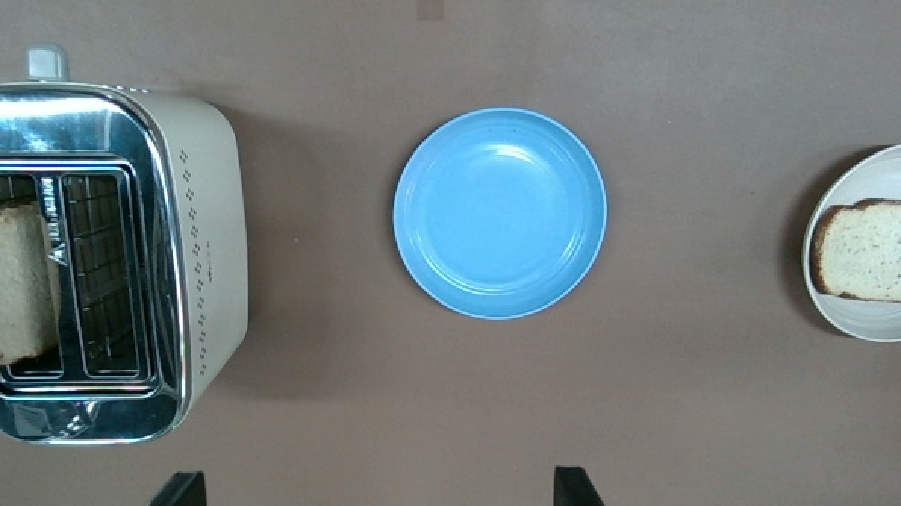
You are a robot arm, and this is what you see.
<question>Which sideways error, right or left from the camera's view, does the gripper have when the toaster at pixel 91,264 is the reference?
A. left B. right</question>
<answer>B. right</answer>
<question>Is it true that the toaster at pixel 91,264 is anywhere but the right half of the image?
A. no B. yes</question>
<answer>B. yes</answer>
